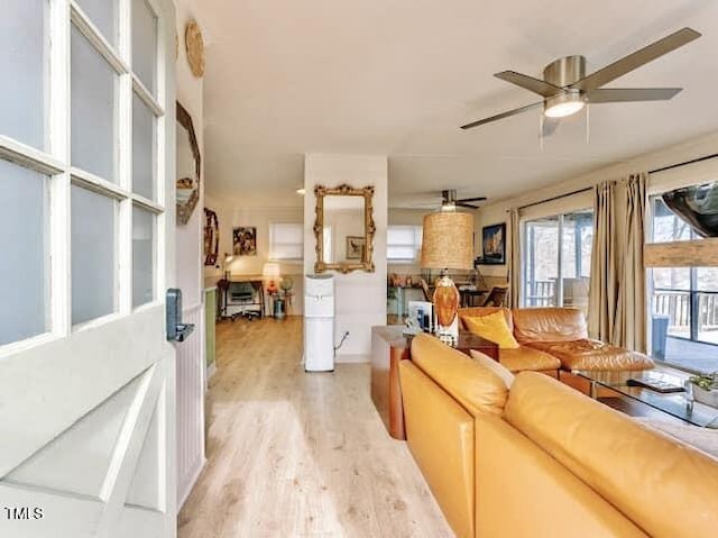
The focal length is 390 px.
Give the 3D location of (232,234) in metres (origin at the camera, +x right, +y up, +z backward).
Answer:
(-2.68, 0.74, -8.30)

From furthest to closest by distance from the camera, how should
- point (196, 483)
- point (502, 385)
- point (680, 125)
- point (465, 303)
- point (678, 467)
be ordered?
point (465, 303) > point (680, 125) > point (196, 483) > point (502, 385) > point (678, 467)

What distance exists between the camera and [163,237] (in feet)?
3.45

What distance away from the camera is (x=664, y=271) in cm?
438

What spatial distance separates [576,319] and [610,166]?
2278mm

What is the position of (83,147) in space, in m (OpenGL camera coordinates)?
(-0.51, 0.22, -0.72)

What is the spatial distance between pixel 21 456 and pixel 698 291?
5.40 m

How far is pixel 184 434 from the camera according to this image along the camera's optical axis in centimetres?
183

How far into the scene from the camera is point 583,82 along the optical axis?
85.0 inches

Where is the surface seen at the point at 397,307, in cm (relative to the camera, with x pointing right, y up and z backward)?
(76, -75, -767)

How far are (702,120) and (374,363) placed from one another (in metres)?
3.53

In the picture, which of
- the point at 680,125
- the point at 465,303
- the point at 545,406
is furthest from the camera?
the point at 465,303

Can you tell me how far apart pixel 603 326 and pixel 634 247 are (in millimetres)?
1004

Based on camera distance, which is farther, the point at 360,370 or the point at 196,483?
the point at 360,370

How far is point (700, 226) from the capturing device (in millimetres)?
3895

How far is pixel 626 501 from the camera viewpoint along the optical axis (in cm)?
78

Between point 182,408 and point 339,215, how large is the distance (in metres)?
3.13

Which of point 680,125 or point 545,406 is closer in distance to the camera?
point 545,406

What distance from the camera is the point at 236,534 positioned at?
1.62 meters

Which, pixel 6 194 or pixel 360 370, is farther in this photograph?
pixel 360 370

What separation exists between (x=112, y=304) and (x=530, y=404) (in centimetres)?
113

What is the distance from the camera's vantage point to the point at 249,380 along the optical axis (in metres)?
3.74

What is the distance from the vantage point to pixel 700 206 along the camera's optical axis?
152 inches
